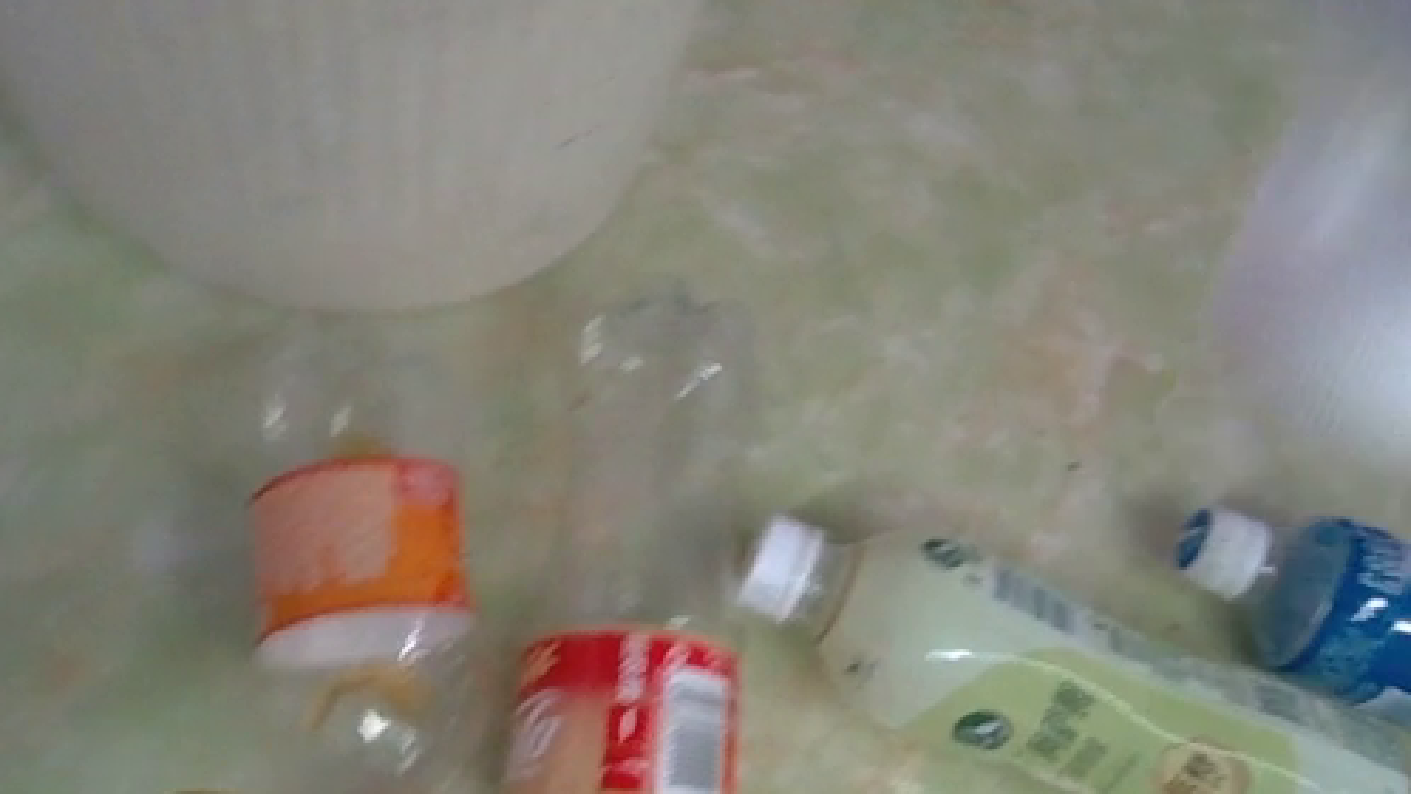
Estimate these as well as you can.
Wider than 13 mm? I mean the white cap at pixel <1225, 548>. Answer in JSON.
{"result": true}

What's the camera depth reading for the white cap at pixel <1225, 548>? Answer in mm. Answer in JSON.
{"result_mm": 393}

